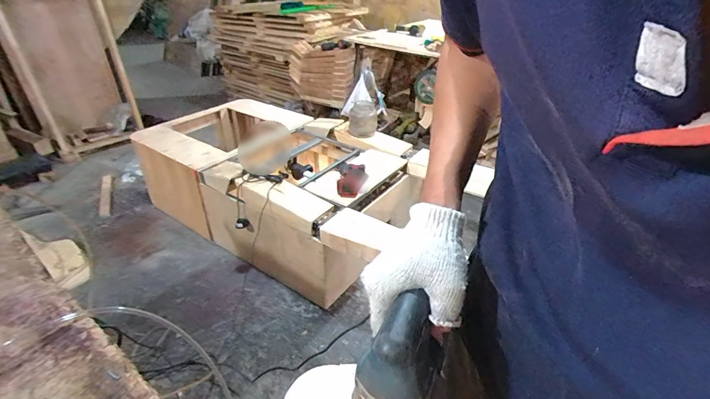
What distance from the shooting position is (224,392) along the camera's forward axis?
3.820 feet

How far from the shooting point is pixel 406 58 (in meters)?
2.372

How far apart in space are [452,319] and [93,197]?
2331mm

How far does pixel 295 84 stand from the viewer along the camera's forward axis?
8.054 ft

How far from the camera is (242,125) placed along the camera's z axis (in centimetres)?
208.5

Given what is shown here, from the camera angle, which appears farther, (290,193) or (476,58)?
(290,193)

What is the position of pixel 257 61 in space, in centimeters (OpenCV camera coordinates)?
(-67.2, -94.6, 250.1)

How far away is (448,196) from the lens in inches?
13.81

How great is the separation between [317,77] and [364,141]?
73.1cm

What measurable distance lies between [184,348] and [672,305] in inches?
56.32

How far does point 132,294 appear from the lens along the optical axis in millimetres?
1482

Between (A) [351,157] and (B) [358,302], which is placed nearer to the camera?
(B) [358,302]

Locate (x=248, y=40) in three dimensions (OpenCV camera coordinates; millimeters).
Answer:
(-613, -916, 2099)

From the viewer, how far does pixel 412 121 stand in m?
2.270

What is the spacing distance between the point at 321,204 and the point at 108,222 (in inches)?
50.65

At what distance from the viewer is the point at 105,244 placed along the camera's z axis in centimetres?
173.8

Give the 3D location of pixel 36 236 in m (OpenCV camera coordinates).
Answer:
(-1.580, 0.181, 1.790)

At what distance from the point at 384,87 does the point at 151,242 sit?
63.07 inches

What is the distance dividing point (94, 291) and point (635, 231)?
5.906 ft

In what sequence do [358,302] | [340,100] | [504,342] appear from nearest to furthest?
1. [504,342]
2. [358,302]
3. [340,100]

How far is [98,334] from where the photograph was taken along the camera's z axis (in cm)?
50.8

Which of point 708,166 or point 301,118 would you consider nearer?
point 708,166

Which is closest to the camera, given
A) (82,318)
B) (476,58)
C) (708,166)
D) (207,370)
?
(708,166)
